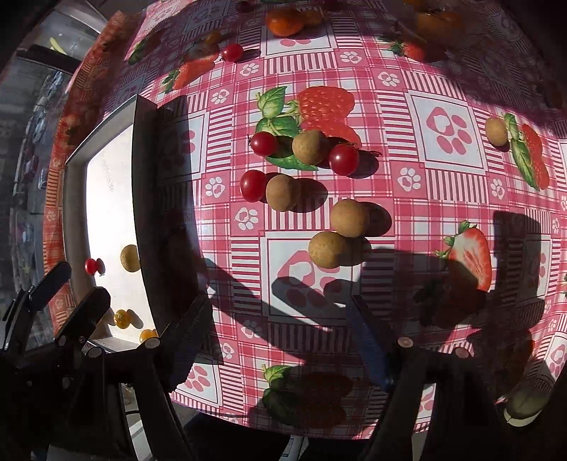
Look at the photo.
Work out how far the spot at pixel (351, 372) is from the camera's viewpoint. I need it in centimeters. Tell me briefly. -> I'd estimate 15.5 centimeters.
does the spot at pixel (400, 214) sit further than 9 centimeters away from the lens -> yes
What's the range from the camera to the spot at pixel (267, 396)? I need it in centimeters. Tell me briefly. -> Around 17.5 centimeters.
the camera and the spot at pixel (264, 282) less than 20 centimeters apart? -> yes
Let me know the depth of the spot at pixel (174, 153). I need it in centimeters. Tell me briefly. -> It's about 18.6 centimeters away.
